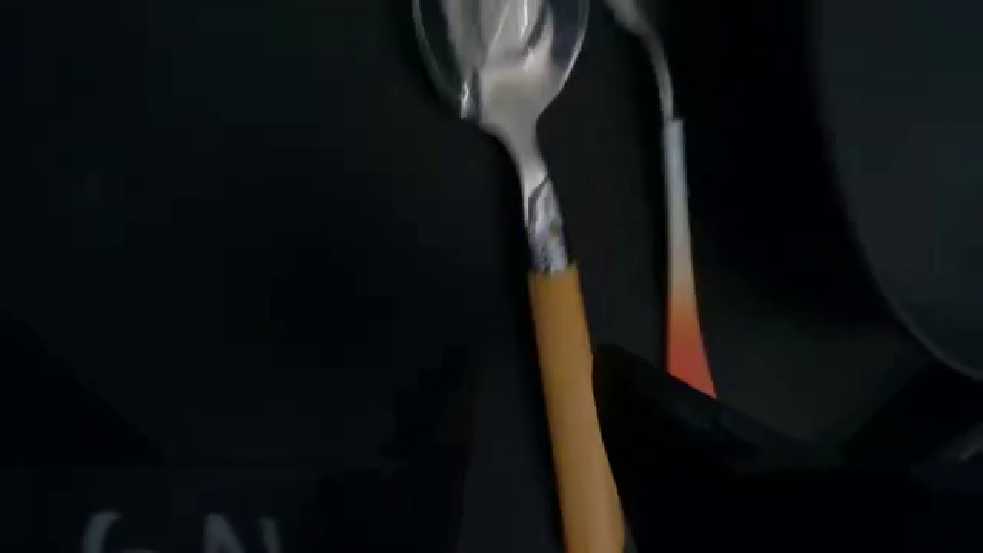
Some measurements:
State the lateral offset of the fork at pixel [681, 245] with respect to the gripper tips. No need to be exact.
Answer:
Roughly 5 centimeters right for the fork at pixel [681, 245].
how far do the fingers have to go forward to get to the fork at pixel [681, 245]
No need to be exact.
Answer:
Close to 5 centimeters.
